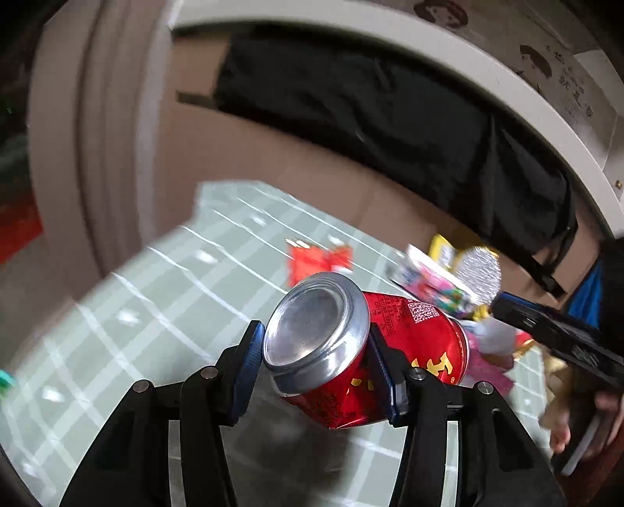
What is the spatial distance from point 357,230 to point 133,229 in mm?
567

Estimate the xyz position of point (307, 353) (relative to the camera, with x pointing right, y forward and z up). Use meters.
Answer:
(-0.002, 0.090, -0.036)

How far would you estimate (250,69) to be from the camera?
0.28m

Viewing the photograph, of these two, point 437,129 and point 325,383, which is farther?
point 437,129

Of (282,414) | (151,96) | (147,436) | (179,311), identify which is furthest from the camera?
(151,96)

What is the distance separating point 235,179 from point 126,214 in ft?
1.08

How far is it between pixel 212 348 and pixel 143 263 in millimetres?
112

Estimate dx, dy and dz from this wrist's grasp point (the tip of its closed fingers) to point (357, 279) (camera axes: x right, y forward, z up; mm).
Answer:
(52, 149, 16)

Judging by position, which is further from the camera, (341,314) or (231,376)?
(341,314)

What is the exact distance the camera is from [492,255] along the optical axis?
11.51 inches

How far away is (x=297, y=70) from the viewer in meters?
0.26

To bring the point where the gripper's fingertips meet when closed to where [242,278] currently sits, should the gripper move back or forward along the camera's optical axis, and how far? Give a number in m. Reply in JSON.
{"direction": "forward", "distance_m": 0.093}

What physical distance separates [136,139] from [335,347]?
57.8cm

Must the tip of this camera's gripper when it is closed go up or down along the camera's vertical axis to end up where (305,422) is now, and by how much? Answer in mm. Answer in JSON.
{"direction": "down", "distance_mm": 78}

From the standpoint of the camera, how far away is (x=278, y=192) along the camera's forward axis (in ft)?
1.22

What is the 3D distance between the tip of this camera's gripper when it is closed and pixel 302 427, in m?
0.08

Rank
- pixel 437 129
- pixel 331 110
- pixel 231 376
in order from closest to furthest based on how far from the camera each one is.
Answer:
pixel 231 376 → pixel 437 129 → pixel 331 110

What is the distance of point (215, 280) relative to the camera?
0.687 feet

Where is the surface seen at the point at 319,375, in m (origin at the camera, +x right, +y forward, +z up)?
(0.003, 0.085, -0.043)

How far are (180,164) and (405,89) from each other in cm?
45.5

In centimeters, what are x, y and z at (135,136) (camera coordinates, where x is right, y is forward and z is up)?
(-38.9, 36.5, 27.9)

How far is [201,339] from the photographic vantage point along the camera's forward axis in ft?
0.54

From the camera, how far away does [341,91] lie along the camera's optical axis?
0.852 feet

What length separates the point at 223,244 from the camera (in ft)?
0.81

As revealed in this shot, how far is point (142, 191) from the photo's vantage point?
47.5 centimetres

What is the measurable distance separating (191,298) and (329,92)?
0.30 metres

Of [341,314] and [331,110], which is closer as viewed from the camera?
[341,314]
